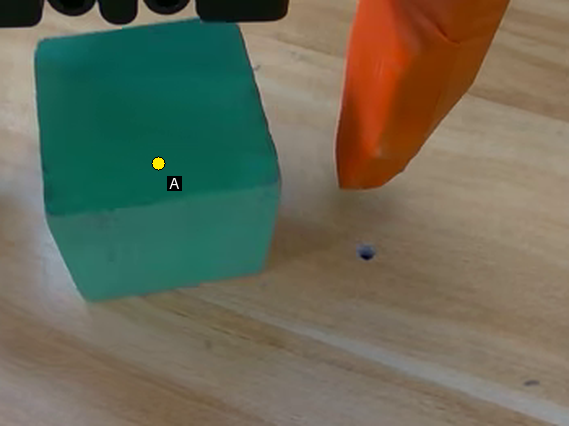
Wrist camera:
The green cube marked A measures four centimetres across.
